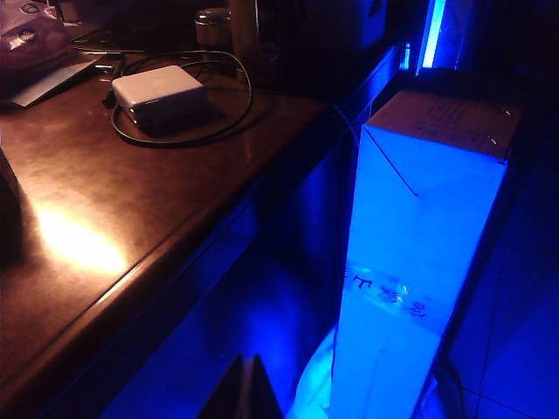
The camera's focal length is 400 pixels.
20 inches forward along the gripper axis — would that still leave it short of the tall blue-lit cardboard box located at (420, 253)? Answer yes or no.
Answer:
No
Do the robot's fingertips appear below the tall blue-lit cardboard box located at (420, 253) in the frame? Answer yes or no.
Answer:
Yes
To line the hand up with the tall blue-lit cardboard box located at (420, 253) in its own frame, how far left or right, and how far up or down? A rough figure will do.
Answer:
Right: 5 inches, down: 6 inches
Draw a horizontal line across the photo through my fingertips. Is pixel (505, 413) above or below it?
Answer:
Below
